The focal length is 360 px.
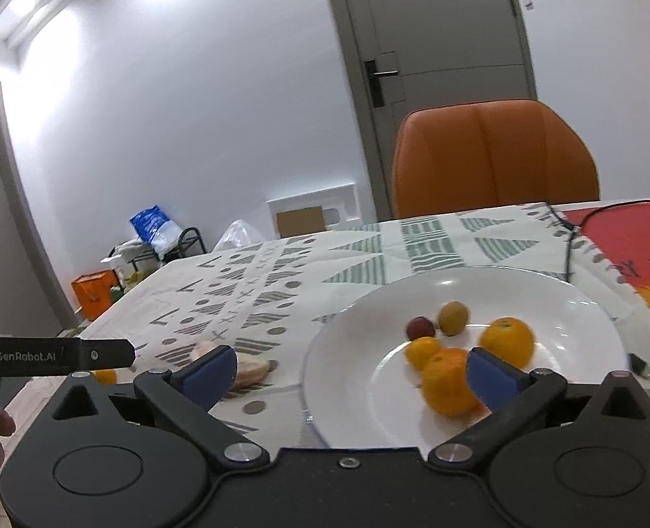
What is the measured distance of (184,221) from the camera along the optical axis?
1.978 metres

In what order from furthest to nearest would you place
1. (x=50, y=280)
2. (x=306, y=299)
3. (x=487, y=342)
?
(x=50, y=280), (x=306, y=299), (x=487, y=342)

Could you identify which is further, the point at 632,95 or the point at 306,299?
the point at 632,95

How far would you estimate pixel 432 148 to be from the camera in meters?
0.701

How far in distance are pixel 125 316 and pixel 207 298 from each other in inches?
5.66

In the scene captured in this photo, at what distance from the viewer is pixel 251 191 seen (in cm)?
183.6

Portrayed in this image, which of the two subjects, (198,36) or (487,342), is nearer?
(487,342)

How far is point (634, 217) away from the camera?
36.3 cm

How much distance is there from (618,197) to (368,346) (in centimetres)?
117.3

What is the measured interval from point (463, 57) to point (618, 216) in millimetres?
1345

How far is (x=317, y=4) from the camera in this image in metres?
1.374

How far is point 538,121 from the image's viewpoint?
65.9 centimetres

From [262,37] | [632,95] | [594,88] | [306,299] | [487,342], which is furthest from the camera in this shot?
[262,37]

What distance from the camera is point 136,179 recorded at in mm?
1921

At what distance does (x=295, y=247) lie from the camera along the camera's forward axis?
53.9cm

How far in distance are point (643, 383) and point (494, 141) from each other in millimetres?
675

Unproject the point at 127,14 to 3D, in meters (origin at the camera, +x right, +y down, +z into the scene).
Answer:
(-1.195, -1.451, 1.483)

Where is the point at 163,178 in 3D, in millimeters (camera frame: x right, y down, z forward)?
(-939, -487, 1889)

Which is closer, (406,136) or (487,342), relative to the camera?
(487,342)

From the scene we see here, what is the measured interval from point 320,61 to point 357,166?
548 millimetres

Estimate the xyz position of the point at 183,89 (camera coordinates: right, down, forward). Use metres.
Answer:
(-0.770, -0.923, 1.653)

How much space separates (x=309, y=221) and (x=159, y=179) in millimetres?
942

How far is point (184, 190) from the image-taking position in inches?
74.69
